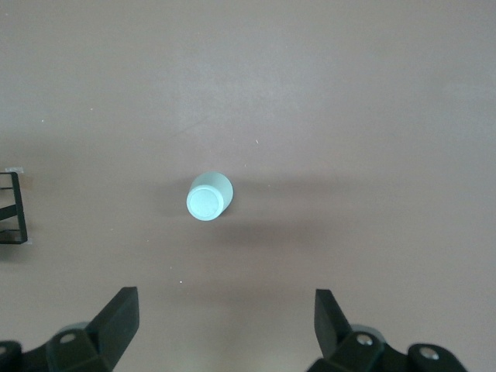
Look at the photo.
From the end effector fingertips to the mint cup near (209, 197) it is 29 cm.
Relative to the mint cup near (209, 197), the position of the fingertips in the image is lower.
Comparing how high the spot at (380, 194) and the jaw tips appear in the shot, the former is higher.
